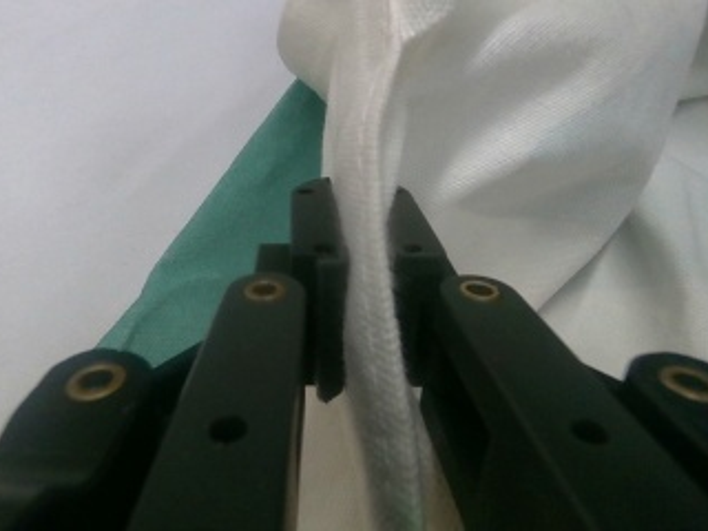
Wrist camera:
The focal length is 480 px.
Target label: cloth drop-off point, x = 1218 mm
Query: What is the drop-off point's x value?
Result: The drop-off point's x value is 1218 mm.
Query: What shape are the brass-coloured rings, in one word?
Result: Round
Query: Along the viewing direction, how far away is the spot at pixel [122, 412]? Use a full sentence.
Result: Looking through the camera, the spot at pixel [122, 412] is about 5.5cm away.
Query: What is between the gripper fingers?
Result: A fold of white fabric
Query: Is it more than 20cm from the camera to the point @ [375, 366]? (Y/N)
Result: N.
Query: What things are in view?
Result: Black gripper, white cloth, green cloth
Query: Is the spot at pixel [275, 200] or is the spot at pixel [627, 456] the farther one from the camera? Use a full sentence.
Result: Between the spot at pixel [275, 200] and the spot at pixel [627, 456], the greater distance from the camera belongs to the spot at pixel [275, 200].
